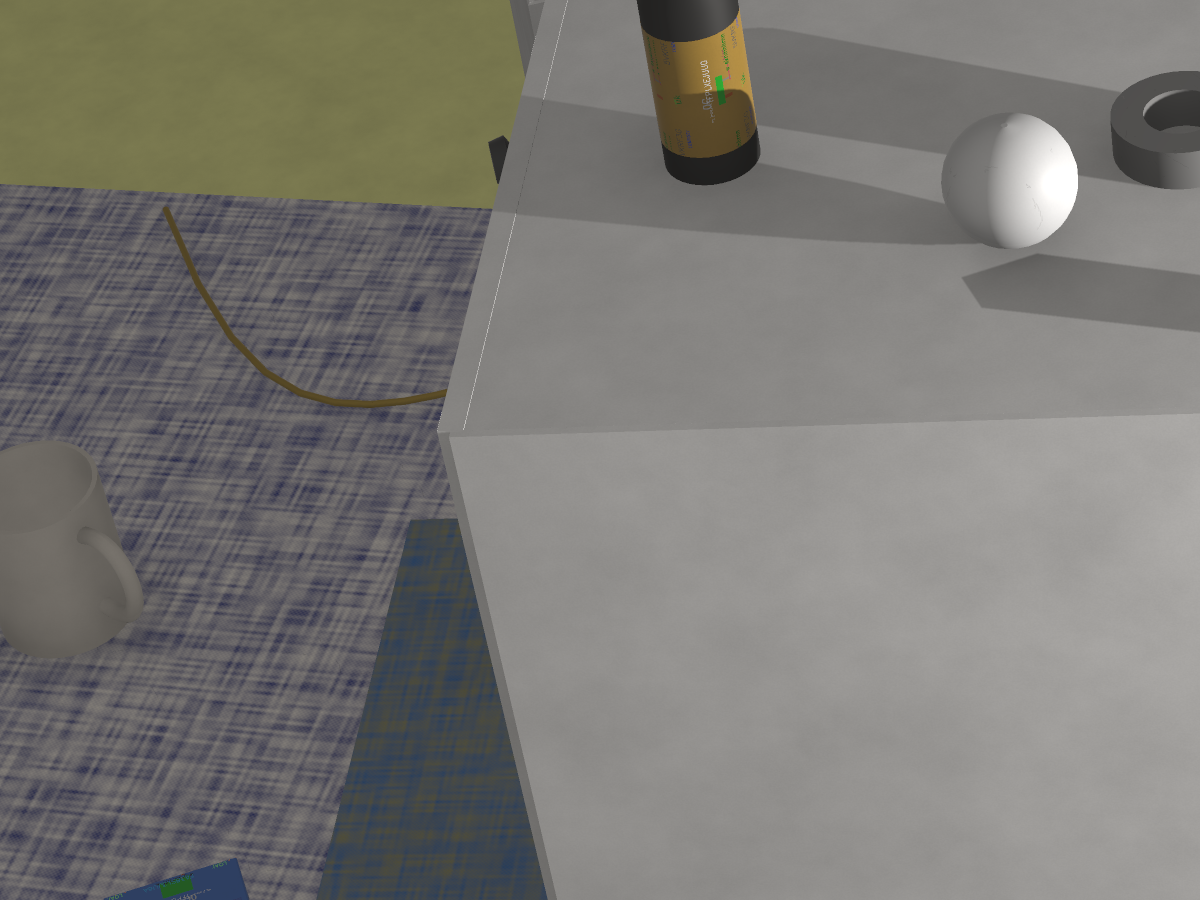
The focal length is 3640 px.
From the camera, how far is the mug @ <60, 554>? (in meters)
2.06

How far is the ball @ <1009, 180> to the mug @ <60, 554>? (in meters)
0.76

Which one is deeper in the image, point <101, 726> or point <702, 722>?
point <101, 726>

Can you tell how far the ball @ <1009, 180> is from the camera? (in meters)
1.49

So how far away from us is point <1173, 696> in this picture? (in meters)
1.53

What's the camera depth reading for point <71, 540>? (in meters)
2.06

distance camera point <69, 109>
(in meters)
3.80

